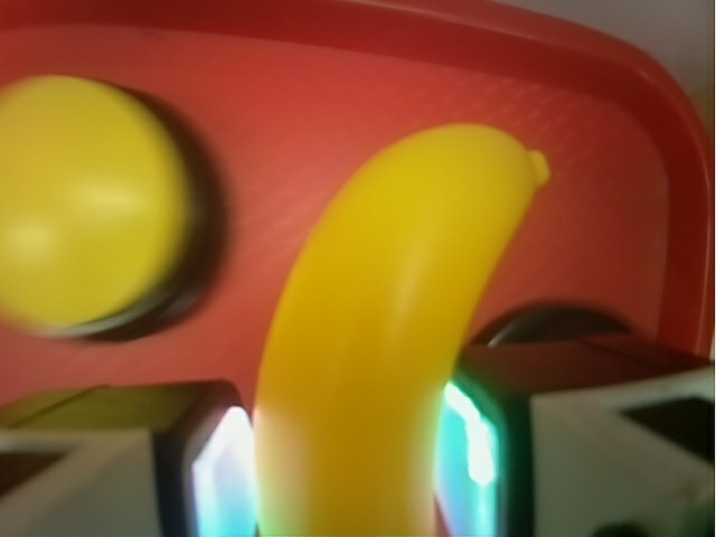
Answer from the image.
- camera range to pixel column 173, row 170: 4.1 in
- direct distance pixel column 694, row 212–pixel column 669, row 142: 1.2 in
- pixel of the yellow button: column 84, row 200
